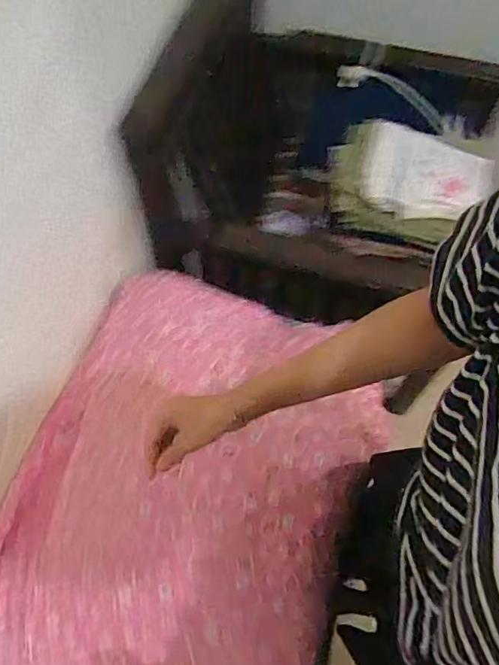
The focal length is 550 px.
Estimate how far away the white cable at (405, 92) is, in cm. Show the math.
Edges: (337, 68), (465, 129)
True size ~ 30.9 cm
Size in pixels = sqrt((465 - 337)**2 + (129 - 68)**2) = 142 px
Depth = focal length * true size / size in pixels = 550 * 30.9 / 142 = 119.7 cm
